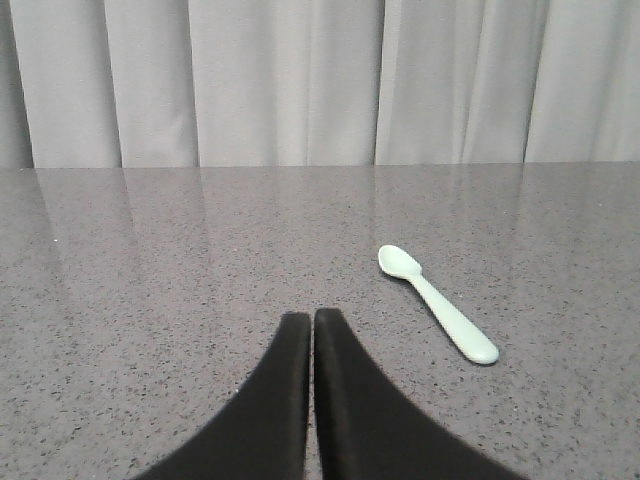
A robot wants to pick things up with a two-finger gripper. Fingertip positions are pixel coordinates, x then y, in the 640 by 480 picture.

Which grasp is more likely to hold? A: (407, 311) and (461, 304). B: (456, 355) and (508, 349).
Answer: A

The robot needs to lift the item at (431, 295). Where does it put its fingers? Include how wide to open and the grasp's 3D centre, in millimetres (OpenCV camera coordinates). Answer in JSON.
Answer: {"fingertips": [[406, 303], [448, 296]], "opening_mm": 35, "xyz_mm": [91, 61, 378]}

